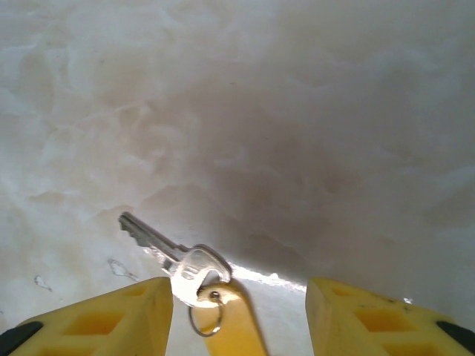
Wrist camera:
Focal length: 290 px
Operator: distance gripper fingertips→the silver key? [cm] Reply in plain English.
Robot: Right now, the silver key is 3.2 cm from the gripper tips.
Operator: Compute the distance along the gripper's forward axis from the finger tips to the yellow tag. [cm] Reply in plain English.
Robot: Measured along the approach axis, the fingertips are short of the yellow tag by 0.6 cm.
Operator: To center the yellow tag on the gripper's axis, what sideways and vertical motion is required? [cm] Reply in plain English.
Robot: To line the gripper up with the yellow tag, it should move 0.0 cm to the left and 3.1 cm down.
